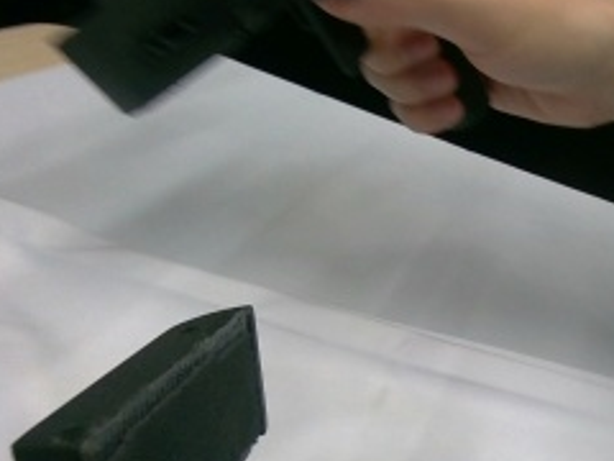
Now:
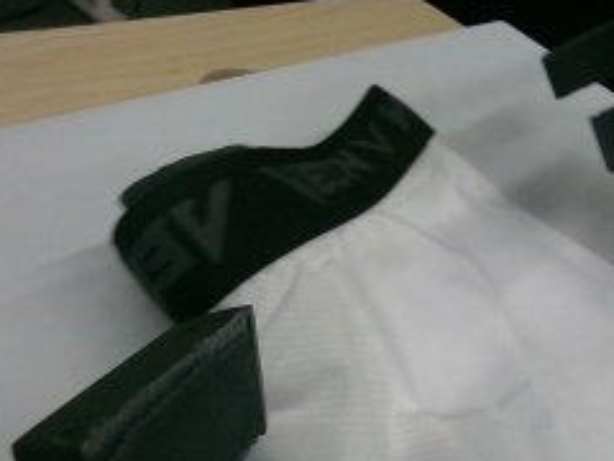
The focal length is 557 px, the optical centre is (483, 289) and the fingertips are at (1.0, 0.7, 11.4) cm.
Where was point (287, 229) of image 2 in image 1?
out of view
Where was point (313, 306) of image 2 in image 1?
out of view
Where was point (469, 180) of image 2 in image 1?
[32, 228]
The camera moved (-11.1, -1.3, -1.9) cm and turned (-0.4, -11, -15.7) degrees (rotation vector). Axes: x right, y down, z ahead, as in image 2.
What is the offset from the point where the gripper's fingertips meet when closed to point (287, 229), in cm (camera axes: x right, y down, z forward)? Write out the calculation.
In image 1: out of view, so can't triangulate
Depth ~ 17.2 cm
Right of the camera = (x - centre x) * depth / focal length = (287 - 483) * 17.2 / 557 = -6.1 cm
Down from the camera = (y - centre y) * depth / focal length = (229 - 289) * 17.2 / 557 = -1.9 cm
From the fingertips = (right, down, depth) - fingertips = (-6.1, -1.9, 17.2) - (1.0, 0.7, 11.4) = (-7.1, -2.6, 5.8) cm
Between the fingers? no
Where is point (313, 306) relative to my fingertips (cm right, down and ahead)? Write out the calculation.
In image 1: out of view, so can't triangulate
Depth ~ 16.8 cm
Right of the camera = (x - centre x) * depth / focal length = (313 - 483) * 16.8 / 557 = -5.1 cm
Down from the camera = (y - centre y) * depth / focal length = (306 - 289) * 16.8 / 557 = 0.5 cm
From the fingertips = (right, down, depth) - fingertips = (-5.1, 0.5, 16.8) - (1.0, 0.7, 11.4) = (-6.1, -0.2, 5.4) cm
Between the fingers? no
